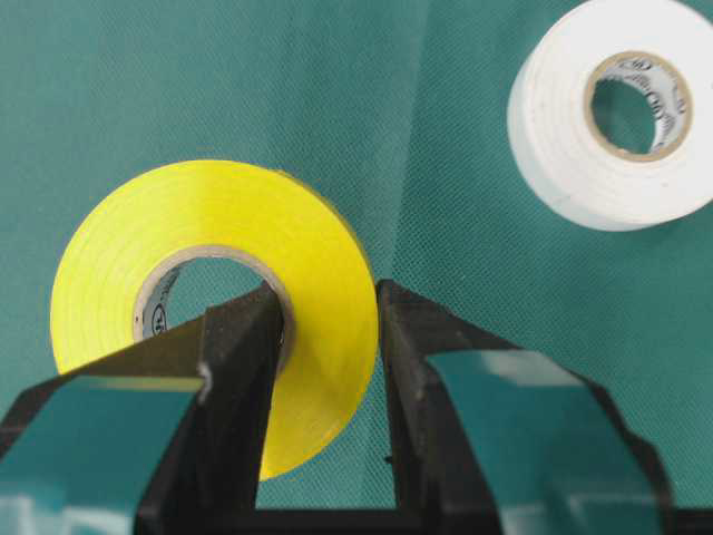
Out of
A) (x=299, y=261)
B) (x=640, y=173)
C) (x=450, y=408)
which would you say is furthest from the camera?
(x=640, y=173)

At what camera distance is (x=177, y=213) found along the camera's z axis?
5.41 inches

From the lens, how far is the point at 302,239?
13.9 centimetres

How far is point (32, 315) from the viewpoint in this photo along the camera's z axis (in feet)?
0.763

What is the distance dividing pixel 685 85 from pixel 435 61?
8.2 cm

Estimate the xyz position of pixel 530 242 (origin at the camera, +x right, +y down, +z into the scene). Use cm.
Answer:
(6.1, -1.2, 24.6)

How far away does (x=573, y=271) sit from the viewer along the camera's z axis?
0.808 feet

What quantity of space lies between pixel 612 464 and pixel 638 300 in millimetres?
183

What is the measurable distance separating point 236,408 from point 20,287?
0.495ft

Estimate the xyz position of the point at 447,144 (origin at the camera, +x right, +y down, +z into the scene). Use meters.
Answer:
(0.032, -0.045, 0.247)

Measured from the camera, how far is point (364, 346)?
0.145 metres

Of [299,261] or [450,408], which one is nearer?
[450,408]

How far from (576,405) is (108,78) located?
20.7 cm

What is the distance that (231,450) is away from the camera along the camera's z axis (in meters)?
0.112

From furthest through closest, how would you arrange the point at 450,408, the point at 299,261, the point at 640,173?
the point at 640,173
the point at 299,261
the point at 450,408

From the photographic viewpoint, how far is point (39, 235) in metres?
0.235

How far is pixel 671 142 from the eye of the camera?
0.767 feet

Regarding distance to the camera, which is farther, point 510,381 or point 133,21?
point 133,21

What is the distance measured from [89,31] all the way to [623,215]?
185 mm

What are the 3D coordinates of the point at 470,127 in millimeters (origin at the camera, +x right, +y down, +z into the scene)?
(41, -51, 248)

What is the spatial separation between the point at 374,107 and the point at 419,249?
0.051 metres

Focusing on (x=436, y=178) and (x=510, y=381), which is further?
(x=436, y=178)

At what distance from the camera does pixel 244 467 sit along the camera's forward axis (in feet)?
0.388
